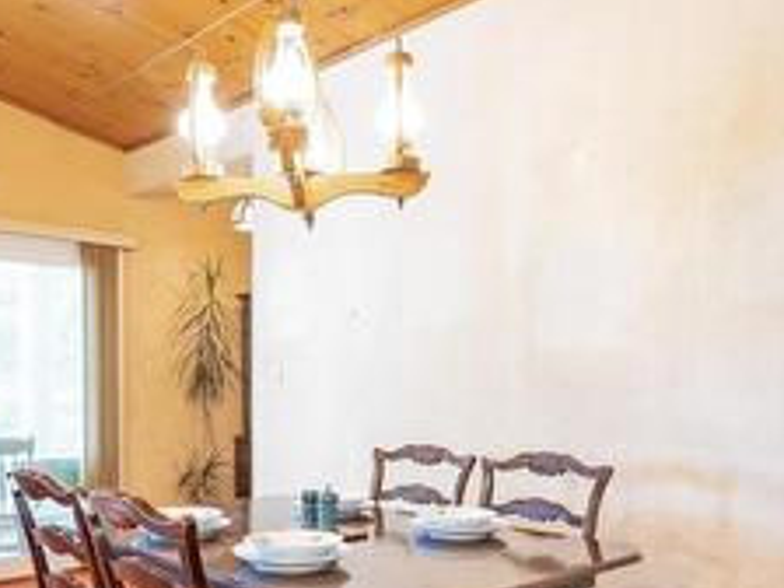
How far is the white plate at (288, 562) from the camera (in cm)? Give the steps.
Opposite edges: (238, 559), (338, 561)
Real size ≈ 20.5 cm
Size in pixels = √((338 − 238)² + (561 − 559)²) = 100 px
Focal length ≈ 860 px
Depth = focal length × real size / size in pixels = 860 × 20.5 / 100 = 176.3 cm
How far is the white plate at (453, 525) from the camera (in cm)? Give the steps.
Opposite edges: (409, 525), (499, 525)
Real size ≈ 22.3 cm
Size in pixels = 499 − 409 = 90 px
Depth = focal length × real size / size in pixels = 860 × 22.3 / 90 = 213.1 cm
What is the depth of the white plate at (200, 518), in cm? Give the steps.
Opposite edges: (164, 515), (228, 515)
Real size ≈ 16.6 cm
Size in pixels = 228 − 164 = 64 px
Depth = focal length × real size / size in pixels = 860 × 16.6 / 64 = 223.1 cm
